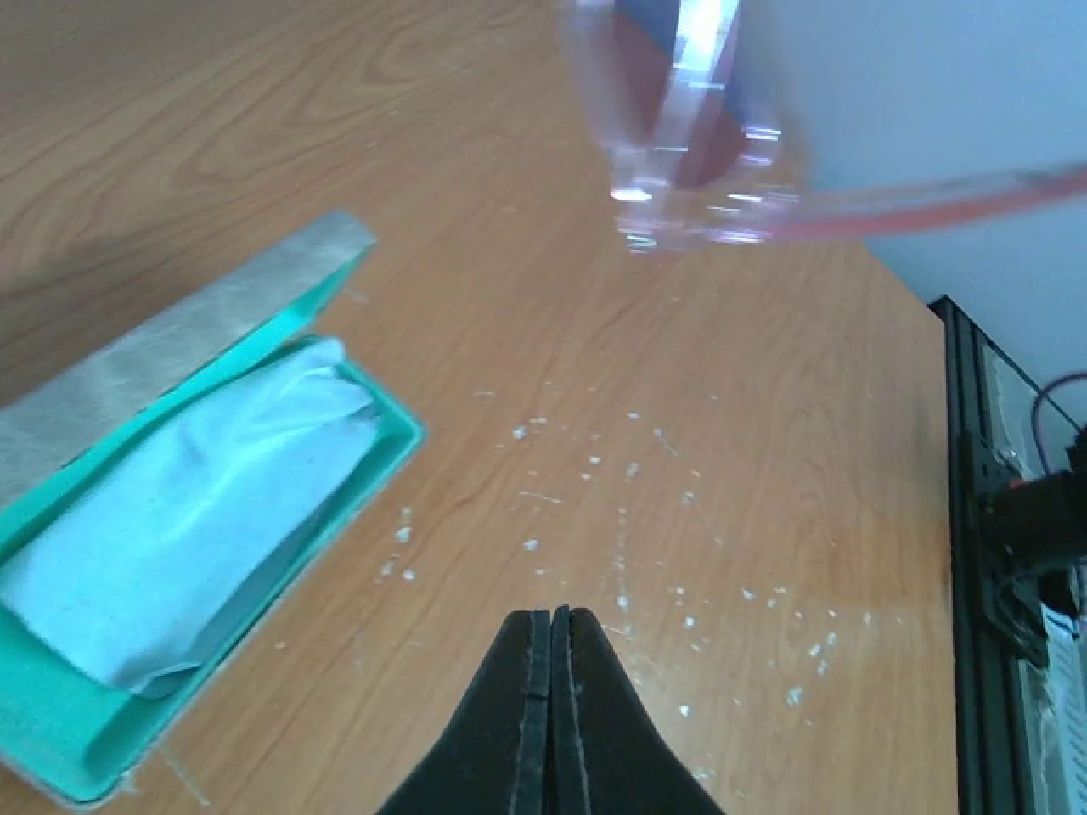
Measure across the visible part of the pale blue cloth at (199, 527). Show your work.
Physical size ≈ 12.9 cm
Opposite edges: (58, 654), (359, 386)
Size in the image = sqrt((359 - 58)^2 + (654 - 386)^2) = 403 px
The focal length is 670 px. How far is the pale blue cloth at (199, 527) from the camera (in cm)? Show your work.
Distance from the camera = focal length * physical size / size in the image = 670 * 12.9 / 403 = 21.4 cm
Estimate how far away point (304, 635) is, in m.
0.229
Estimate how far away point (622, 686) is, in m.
0.069
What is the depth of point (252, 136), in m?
0.321
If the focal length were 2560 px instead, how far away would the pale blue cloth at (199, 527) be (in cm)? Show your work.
Distance from the camera = focal length * physical size / size in the image = 2560 * 12.9 / 403 = 81.9 cm
